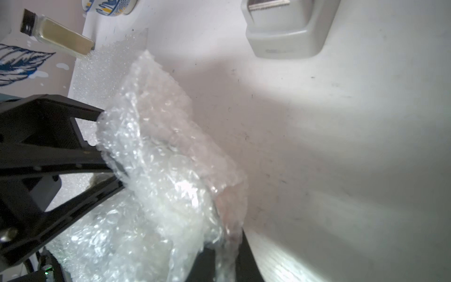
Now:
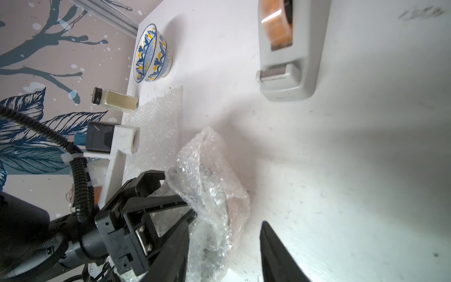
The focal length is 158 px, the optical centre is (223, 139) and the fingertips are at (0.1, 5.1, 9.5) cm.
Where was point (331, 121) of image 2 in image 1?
[341, 94]
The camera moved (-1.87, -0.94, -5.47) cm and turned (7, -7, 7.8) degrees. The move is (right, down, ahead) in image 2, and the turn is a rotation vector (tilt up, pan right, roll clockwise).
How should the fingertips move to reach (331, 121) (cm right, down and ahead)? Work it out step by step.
Match in image 1: (341, 94)
Lens distortion: small
Corrected for the turn = (341, 94) rotated by (-7, 7, -7.8) degrees = (362, 93)
Parallax in x = 362 - 331 = 31 px
Pixels from centre = 362 - 223 = 139 px
Depth = (focal length * move right - pixels from centre * move ahead) / parallax = (158 * (-1.87) - 139 * (-5.47)) / 31 = (-295.46 - (-760.33)) / 31 = 464.87 / 31 = 15.0 cm
Right of the camera = (x - centre x) * depth / focal length = (331 - 223) * 15.0 / 158 = 10.3 cm
Down from the camera = (y - centre y) * depth / focal length = (121 - 139) * 15.0 / 158 = -1.7 cm
From the fingertips = (right, down, depth) - fingertips = (10.3, -1.7, 15.0) - (0.1, 5.1, 9.5) = (10.2, -6.8, 5.5) cm
Between the fingers? no
